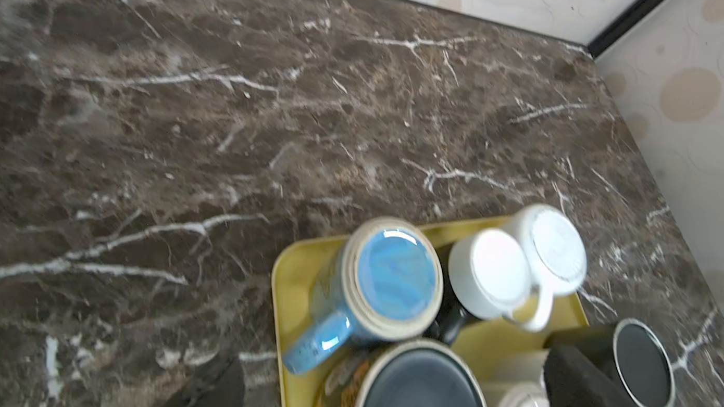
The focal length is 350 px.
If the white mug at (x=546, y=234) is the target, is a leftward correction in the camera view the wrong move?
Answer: yes
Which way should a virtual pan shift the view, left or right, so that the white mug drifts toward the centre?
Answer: right
